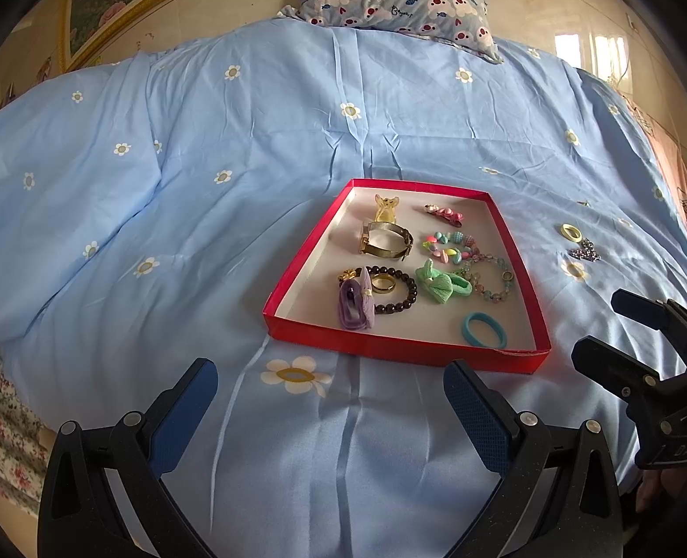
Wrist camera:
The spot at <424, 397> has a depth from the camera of 159 millimetres.
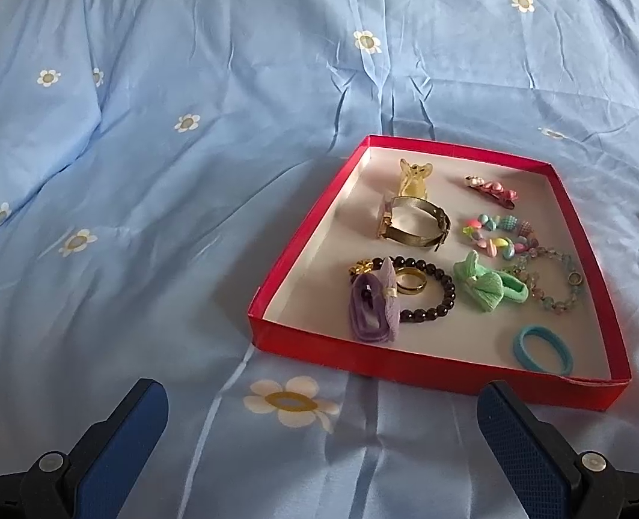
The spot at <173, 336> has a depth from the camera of 209 millimetres.
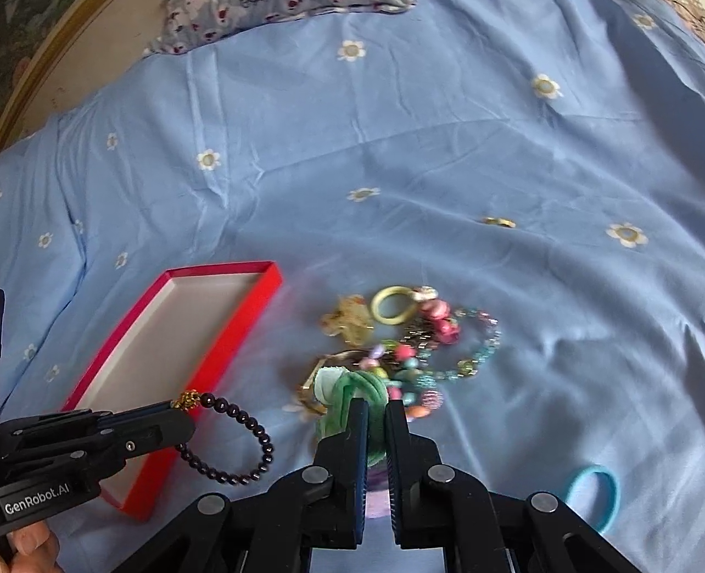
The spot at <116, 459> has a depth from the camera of 108 millimetres.
